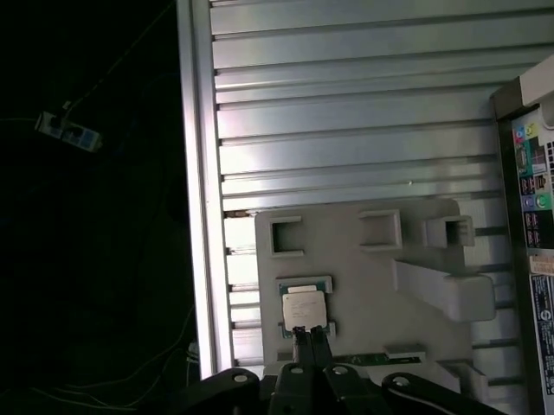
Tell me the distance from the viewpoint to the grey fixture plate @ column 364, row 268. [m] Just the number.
0.359

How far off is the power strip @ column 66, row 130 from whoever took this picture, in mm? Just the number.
1198

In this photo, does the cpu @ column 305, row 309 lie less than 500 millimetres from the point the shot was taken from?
Yes.

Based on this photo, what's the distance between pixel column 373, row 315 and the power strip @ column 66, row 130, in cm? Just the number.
125.4

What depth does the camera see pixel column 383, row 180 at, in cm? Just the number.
37.0

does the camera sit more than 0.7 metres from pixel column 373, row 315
No.

